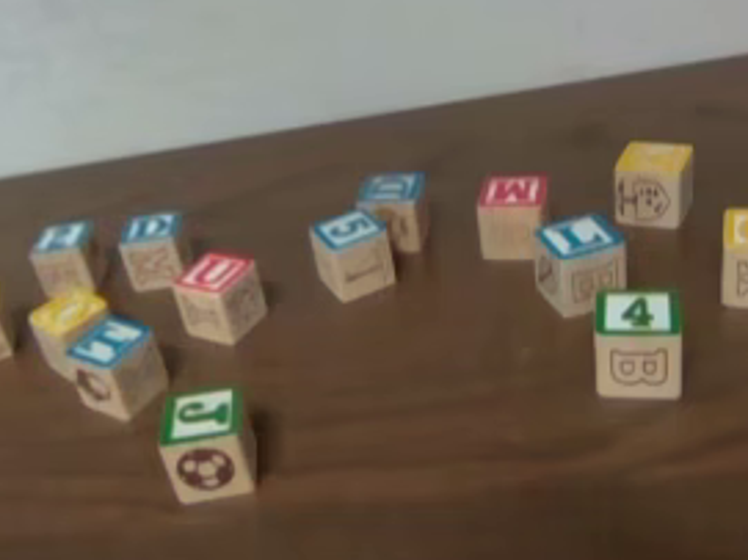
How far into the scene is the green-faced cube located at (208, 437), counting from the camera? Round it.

33 cm

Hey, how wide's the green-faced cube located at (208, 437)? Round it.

3 cm

